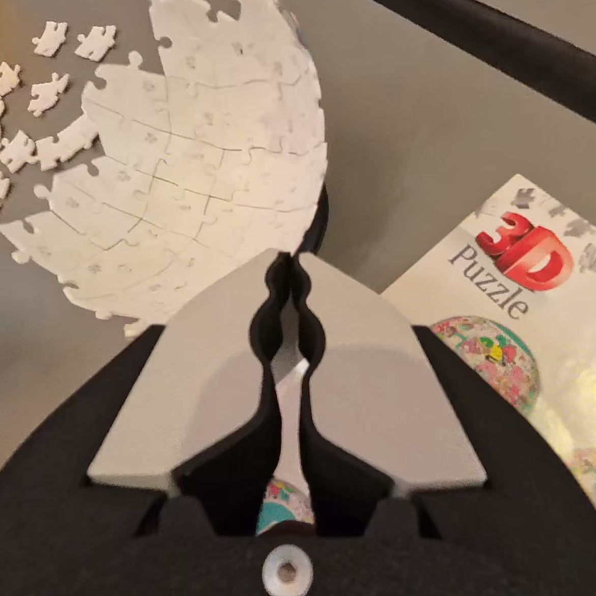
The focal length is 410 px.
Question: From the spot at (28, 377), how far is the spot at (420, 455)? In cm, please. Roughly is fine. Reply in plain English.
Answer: About 24 cm.

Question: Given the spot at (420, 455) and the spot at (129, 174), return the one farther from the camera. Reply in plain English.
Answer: The spot at (129, 174), I'd say.

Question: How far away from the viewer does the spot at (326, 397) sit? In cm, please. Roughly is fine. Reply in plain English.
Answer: Approximately 8 cm.

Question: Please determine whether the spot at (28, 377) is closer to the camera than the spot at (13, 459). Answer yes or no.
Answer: no

